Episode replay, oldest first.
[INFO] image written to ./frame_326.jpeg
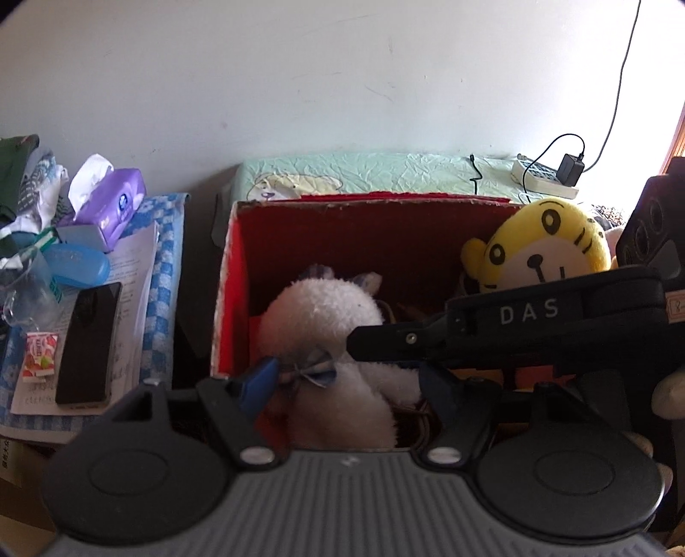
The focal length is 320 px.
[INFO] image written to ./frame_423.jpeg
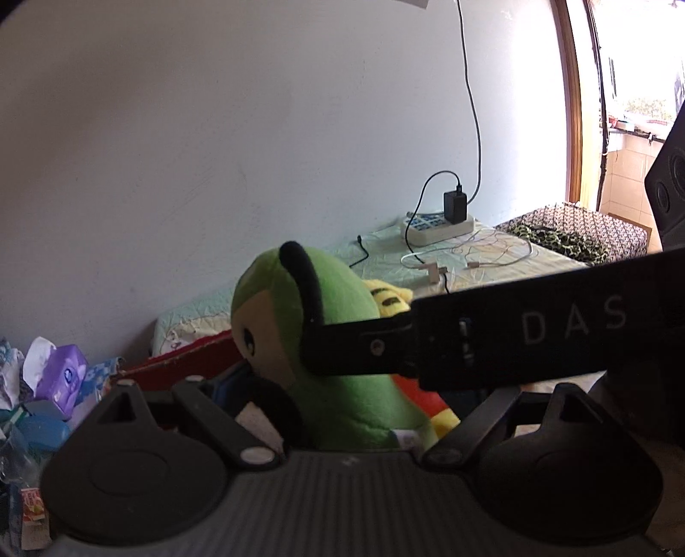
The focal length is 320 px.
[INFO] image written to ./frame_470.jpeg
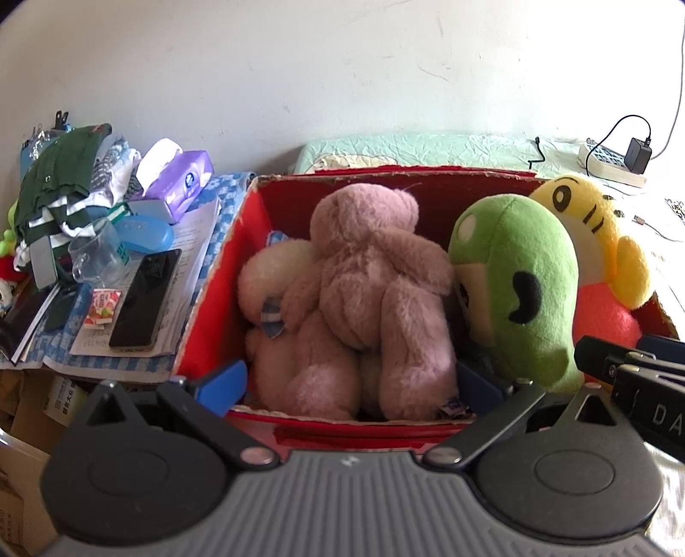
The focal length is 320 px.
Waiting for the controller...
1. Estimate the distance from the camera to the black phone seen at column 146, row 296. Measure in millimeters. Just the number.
355
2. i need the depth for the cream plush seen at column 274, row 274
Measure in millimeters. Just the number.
194
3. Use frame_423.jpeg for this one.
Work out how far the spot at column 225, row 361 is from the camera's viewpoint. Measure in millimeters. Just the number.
274
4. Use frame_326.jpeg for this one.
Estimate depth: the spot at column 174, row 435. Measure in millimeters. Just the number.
60
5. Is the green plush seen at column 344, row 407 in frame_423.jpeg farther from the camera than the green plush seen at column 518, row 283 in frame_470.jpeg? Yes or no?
No
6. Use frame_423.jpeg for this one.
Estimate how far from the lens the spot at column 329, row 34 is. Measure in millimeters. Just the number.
534
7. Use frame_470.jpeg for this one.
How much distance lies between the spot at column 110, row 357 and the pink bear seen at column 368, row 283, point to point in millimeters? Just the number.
356
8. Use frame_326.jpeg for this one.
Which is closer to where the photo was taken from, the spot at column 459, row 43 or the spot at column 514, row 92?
spot at column 459, row 43
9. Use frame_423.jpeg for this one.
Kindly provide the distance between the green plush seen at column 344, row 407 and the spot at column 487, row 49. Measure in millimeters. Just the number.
1095
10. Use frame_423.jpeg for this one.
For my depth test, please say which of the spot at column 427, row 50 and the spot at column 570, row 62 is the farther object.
spot at column 570, row 62
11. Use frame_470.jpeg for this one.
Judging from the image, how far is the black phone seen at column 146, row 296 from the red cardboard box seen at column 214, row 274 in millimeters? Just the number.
257
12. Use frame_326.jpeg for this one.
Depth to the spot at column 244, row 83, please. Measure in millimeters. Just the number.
445
